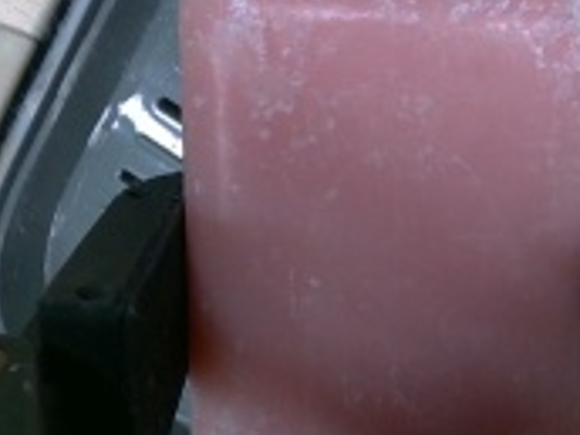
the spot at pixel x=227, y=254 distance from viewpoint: 3 inches
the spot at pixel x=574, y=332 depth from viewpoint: 3 inches
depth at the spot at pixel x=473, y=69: 3 inches
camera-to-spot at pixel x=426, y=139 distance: 3 inches
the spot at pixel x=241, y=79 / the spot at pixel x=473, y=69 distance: 1 inch
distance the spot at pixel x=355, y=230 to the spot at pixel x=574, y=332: 1 inch
